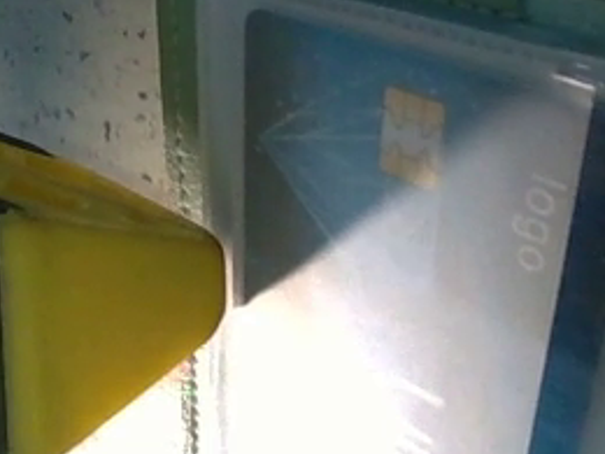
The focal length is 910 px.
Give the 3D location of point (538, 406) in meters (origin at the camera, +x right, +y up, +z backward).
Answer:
(0.028, -0.021, -0.109)

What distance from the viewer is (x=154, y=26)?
0.491 ft

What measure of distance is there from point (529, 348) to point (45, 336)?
58 millimetres

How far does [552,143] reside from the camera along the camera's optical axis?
96 millimetres

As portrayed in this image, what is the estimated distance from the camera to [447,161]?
10.7 cm

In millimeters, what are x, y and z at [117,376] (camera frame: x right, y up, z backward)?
(-25, -20, -122)

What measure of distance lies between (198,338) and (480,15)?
0.062 metres

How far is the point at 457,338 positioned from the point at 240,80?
4.7 cm

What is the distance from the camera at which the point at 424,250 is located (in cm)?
11.4

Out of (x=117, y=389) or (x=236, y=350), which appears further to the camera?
(x=236, y=350)

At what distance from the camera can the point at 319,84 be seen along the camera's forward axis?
11.8 centimetres

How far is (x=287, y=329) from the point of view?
5.50 inches

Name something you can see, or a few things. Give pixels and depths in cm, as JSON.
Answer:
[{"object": "blue credit card", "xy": [371, 154], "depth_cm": 11.5}]

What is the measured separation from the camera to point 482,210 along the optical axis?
4.15 inches

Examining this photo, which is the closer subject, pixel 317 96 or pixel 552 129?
pixel 552 129

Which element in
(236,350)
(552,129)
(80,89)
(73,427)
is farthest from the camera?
(80,89)

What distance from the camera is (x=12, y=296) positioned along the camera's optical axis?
109 mm

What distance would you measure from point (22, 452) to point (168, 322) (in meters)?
0.026
